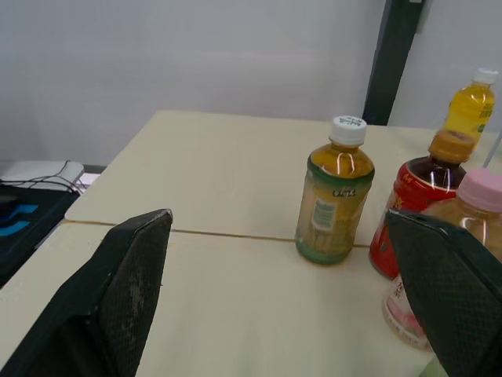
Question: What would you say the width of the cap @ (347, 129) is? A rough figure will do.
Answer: 0.03 m

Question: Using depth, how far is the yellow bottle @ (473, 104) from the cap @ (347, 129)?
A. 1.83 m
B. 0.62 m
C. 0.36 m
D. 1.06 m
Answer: C

